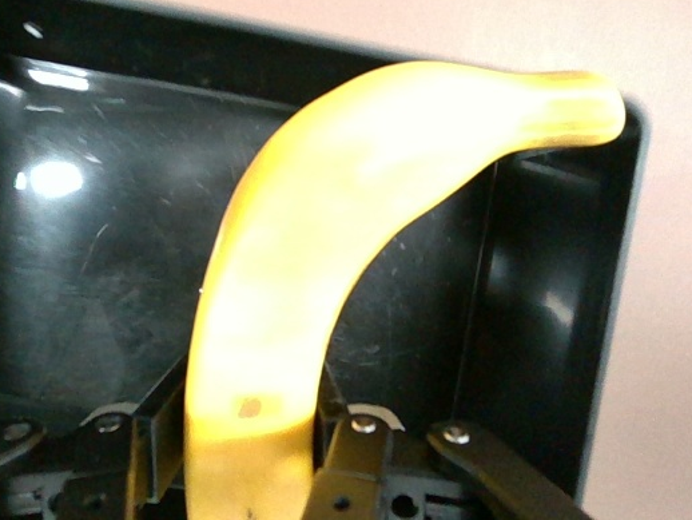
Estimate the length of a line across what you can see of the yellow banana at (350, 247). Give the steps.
Actual size: about 11.1 cm
Opposite edges: (185, 445), (497, 72)
Size in pixels = sqrt((497 - 185)^2 + (445 - 72)^2) = 486 px
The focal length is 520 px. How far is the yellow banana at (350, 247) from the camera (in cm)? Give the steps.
Distance from the camera = focal length * actual size / size in pixels = 520 * 11.1 / 486 = 11.9 cm
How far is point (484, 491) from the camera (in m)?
0.097
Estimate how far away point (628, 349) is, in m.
0.300
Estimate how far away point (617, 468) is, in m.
0.301
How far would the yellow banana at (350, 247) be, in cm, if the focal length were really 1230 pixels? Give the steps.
Distance from the camera = focal length * actual size / size in pixels = 1230 * 11.1 / 486 = 28.1 cm
